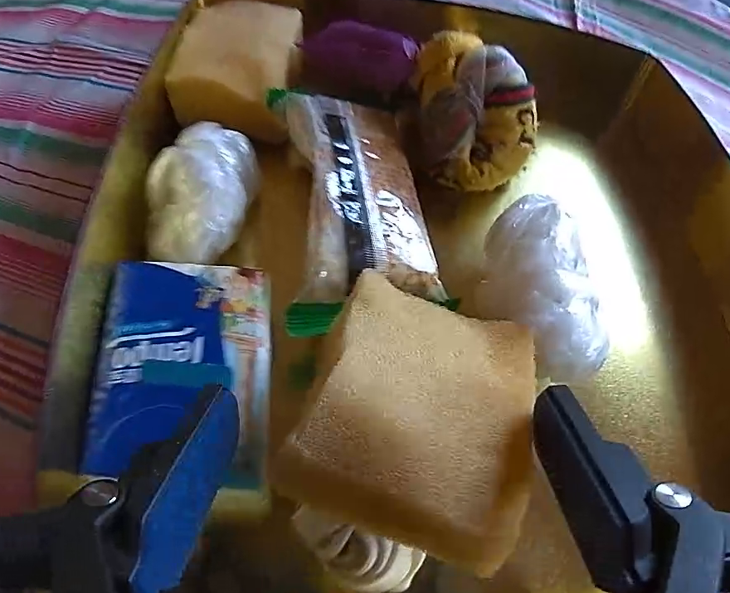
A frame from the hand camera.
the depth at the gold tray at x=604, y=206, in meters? The depth is 0.252 meters.
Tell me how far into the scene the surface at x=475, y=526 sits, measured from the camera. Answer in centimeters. The surface at x=475, y=526 sits about 10.1 centimeters away.
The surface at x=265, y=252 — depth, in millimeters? Roughly 193 millimeters from the viewpoint.
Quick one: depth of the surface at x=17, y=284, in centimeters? The camera is 17.5 centimeters from the surface at x=17, y=284.
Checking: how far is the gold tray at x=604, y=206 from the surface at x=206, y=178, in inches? Around 8.0 inches, point to point.
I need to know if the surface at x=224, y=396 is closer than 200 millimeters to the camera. yes
